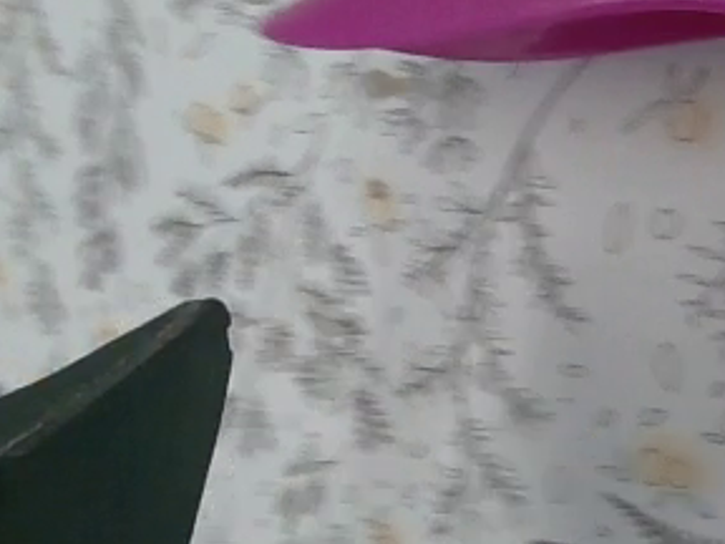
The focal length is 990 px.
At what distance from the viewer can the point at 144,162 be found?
32.0 cm

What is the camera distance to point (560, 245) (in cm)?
22.1

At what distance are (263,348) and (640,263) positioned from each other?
0.430ft

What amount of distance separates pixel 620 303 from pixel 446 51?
0.076m

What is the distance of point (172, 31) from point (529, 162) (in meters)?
0.128

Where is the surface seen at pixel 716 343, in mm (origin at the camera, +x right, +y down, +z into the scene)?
(74, 15, 200)

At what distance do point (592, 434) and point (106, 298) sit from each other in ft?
0.619

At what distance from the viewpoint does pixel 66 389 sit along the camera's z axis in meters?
0.111

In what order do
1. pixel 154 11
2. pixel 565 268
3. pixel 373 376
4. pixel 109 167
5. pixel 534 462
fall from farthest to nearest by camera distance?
pixel 109 167
pixel 154 11
pixel 373 376
pixel 534 462
pixel 565 268

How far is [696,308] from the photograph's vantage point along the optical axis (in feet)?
0.661

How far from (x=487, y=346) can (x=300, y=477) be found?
0.088 meters

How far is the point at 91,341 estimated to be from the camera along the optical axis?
0.365 m

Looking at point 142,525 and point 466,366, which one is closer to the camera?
point 142,525

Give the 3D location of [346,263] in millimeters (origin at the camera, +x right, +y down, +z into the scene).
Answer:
(-4, -3, 269)

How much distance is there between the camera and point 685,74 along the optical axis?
190mm

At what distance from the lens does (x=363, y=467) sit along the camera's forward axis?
283 mm

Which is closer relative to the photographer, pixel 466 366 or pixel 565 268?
pixel 565 268

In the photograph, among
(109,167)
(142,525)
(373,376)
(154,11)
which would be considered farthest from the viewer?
(109,167)

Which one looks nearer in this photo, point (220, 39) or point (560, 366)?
point (560, 366)

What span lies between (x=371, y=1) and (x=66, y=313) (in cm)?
23.7

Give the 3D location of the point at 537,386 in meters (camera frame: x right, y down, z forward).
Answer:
(0.042, 0.027, 0.235)

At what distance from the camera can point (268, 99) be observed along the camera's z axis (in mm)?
275

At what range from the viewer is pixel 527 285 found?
0.753 feet
